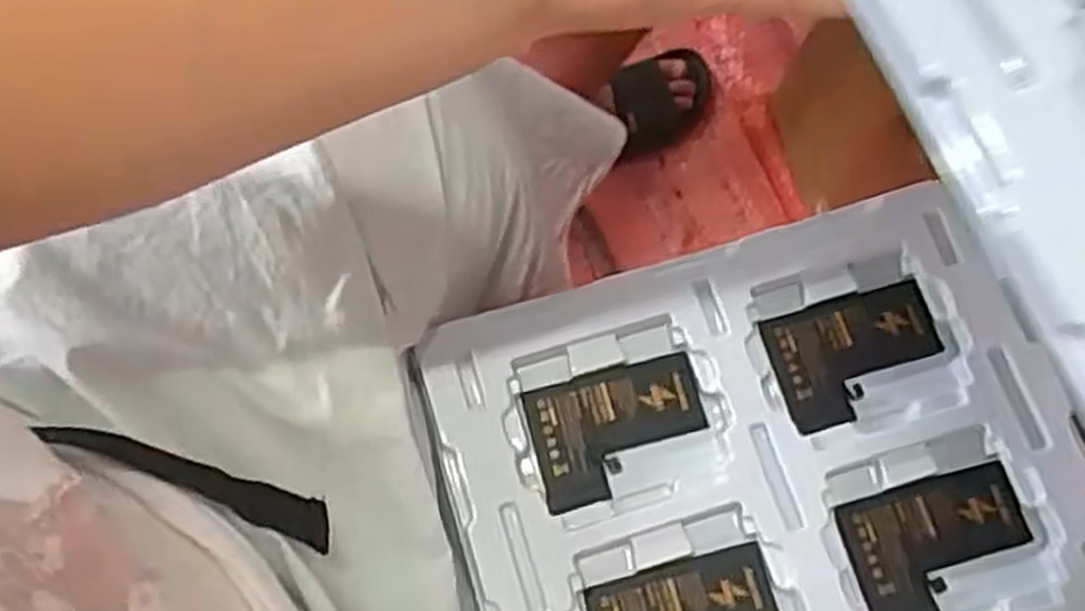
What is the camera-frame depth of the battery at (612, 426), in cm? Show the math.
Edge pixels: (535, 455), (702, 404)
True size parallel to the image plane ≈ 8.1 cm
Size in pixels = √((702 − 535)² + (455 − 404)²) = 175 px
Focal length ≈ 980 px
Depth = focal length × true size ÷ size in pixels = 980 × 8.1 ÷ 175 = 45.4 cm
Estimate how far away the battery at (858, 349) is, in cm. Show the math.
Edge pixels: (776, 380), (936, 330)
True size parallel to the image plane ≈ 7.9 cm
Size in pixels = √((936 − 776)² + (380 − 330)²) = 168 px
Depth = focal length × true size ÷ size in pixels = 980 × 7.9 ÷ 168 = 46.1 cm
